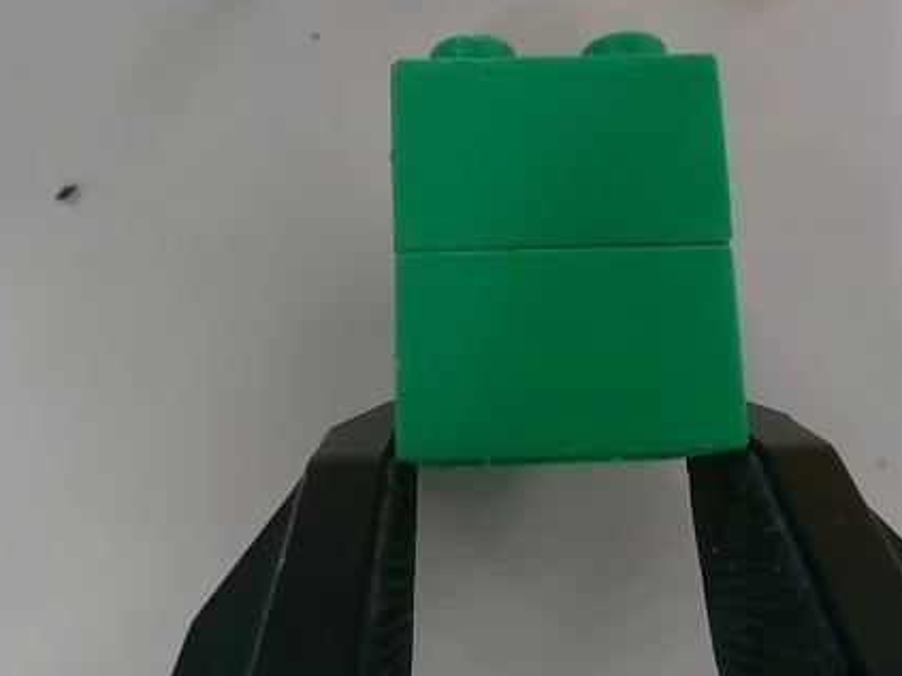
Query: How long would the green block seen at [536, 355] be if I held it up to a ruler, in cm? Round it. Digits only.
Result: 3
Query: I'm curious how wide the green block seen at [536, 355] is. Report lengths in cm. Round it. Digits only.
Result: 2
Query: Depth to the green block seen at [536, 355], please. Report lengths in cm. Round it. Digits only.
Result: 8
